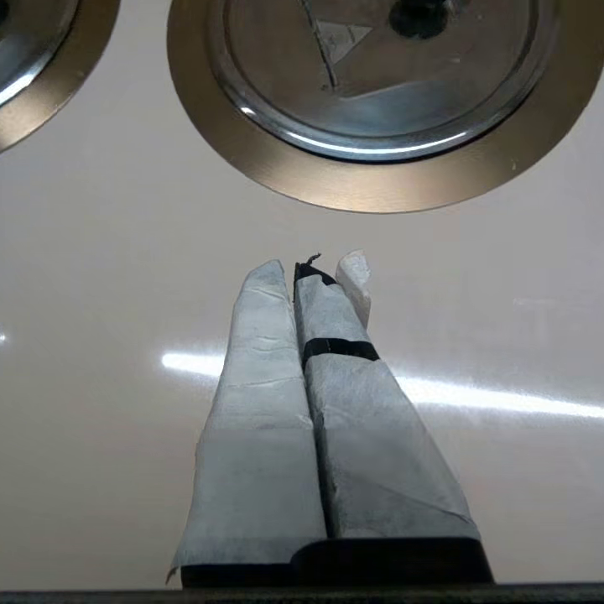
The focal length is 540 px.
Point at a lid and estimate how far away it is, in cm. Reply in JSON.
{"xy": [377, 80], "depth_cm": 34.3}
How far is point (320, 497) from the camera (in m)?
0.07
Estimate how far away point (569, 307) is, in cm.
30.0
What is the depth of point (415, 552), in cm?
6.4
